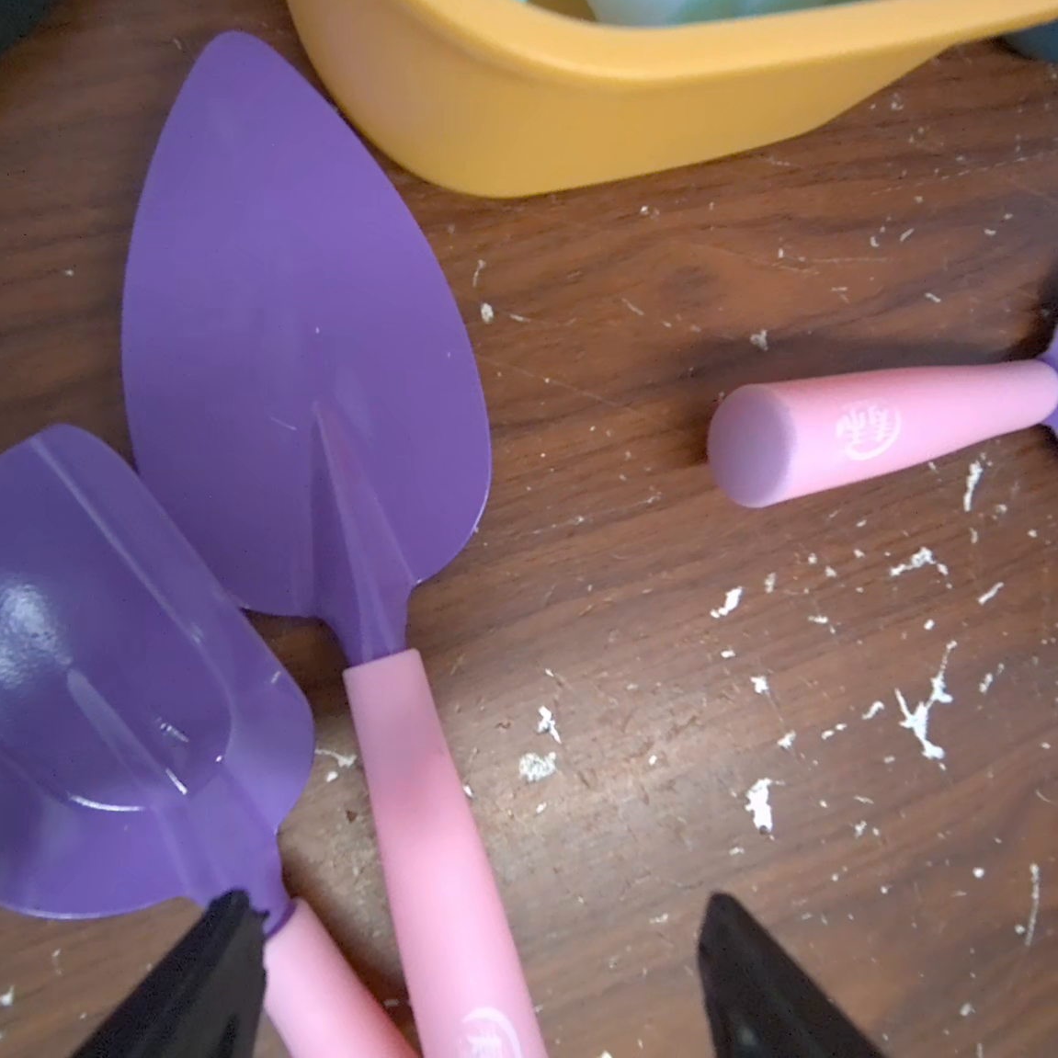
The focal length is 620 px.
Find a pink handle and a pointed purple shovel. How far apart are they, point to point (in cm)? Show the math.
Pink handle: pixel (454, 937), depth ≈ 12.3 cm
Pointed purple shovel: pixel (307, 416), depth ≈ 12.9 cm
Difference across the image ≈ 10.2 cm
Depth difference = 12.9 − 12.3 = 0.6 cm
Straight-line distance = √(difference across the image² + depth difference²) = √(10.2² + 0.6²) = 10.2 cm
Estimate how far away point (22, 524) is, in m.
0.106
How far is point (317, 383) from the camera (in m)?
0.128
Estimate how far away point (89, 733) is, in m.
0.122
